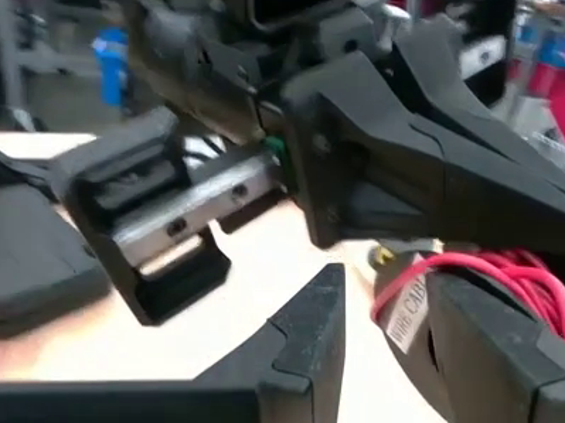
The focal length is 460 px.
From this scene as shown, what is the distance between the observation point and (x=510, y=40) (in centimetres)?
18.4

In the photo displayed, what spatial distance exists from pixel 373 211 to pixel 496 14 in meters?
0.104

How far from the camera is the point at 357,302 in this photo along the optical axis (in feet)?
1.417

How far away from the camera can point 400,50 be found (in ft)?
0.444

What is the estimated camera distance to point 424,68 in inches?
5.31

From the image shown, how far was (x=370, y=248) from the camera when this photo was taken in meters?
0.512

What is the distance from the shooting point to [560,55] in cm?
272.4

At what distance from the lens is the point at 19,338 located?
36.4cm

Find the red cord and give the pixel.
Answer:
(497, 270)

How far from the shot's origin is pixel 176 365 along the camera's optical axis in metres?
0.353

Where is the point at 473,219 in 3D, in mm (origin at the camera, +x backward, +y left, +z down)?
(-117, -51, 2)

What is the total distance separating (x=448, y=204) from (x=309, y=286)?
5.0cm

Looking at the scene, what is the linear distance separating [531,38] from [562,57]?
30.8 centimetres

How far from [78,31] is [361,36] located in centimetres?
313.2

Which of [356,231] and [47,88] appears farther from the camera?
[47,88]

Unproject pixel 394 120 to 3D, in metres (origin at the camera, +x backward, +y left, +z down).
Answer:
(-0.124, -0.031, -0.025)

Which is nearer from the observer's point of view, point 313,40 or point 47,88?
point 313,40

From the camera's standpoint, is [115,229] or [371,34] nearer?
[115,229]
